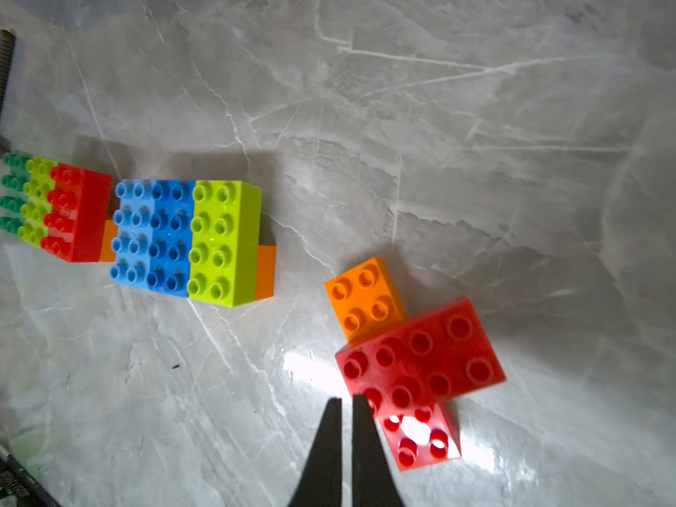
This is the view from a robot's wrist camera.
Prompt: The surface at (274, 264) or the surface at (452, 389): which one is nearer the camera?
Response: Closer: the surface at (452, 389)

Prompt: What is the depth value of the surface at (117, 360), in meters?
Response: Looks like 0.244 m.

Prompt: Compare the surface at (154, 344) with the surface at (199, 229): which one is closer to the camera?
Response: That would be the surface at (199, 229).

